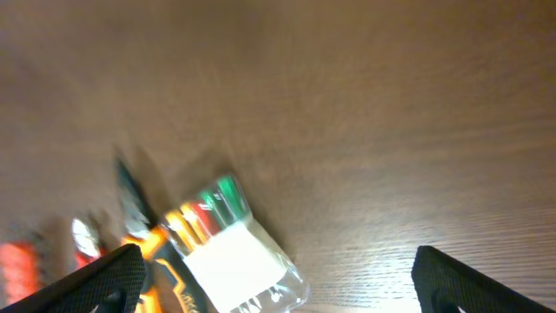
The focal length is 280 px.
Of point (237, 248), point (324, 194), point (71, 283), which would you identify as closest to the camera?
point (71, 283)

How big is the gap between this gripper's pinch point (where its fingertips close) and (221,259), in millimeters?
121

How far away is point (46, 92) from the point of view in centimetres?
23.1

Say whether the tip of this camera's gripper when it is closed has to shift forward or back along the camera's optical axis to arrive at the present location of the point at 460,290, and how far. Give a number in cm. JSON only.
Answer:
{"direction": "back", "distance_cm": 2.4}

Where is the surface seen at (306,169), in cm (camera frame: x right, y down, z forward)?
(2.4, 1.2, 22.4)

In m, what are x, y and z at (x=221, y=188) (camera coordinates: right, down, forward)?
(-0.041, 0.025, 0.218)

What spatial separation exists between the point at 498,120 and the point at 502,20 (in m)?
0.07

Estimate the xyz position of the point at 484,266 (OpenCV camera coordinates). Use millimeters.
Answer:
(168, 89, 225)

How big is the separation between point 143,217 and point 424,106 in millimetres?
235

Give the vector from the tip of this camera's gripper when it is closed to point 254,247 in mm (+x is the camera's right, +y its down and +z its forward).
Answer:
(-14, 30, 105)

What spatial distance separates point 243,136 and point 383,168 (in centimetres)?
11.3

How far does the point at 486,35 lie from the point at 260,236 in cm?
22.1

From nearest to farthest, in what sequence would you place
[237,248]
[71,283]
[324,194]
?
[71,283] → [237,248] → [324,194]

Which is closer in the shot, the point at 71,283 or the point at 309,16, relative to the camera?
the point at 71,283

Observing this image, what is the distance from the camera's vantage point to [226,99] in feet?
0.73

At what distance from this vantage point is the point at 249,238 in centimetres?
20.0

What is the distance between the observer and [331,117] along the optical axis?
8.59 inches

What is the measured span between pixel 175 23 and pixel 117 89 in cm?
7.1

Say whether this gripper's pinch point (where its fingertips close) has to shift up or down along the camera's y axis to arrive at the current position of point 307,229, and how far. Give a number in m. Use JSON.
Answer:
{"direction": "down", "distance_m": 0.025}

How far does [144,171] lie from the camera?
234mm

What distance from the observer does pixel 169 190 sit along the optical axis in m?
0.23

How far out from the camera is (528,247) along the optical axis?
220mm

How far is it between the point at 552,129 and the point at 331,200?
172 mm

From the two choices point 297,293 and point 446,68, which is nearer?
point 446,68

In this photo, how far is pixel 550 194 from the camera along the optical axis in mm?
214

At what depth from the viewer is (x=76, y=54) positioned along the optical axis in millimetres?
225

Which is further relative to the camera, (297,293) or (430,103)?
(297,293)
